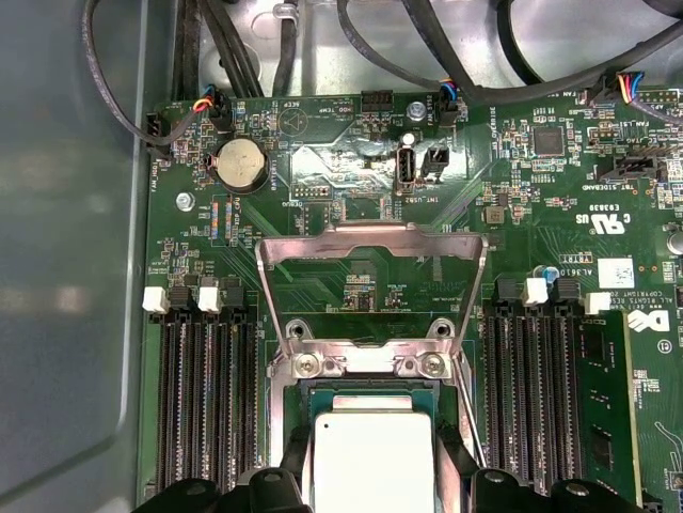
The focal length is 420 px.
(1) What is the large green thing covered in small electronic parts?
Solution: A computer motherboard.
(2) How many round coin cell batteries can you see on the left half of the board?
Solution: Just one.
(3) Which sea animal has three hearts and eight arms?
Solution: An octopus has three hearts and eight arms.
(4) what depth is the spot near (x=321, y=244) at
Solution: 4.4in
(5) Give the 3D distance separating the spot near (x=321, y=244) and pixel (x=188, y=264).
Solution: 3.2in
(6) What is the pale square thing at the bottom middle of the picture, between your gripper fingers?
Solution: It is a computer processor with a metal lid.
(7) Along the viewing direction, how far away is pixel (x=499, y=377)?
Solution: 6.1in
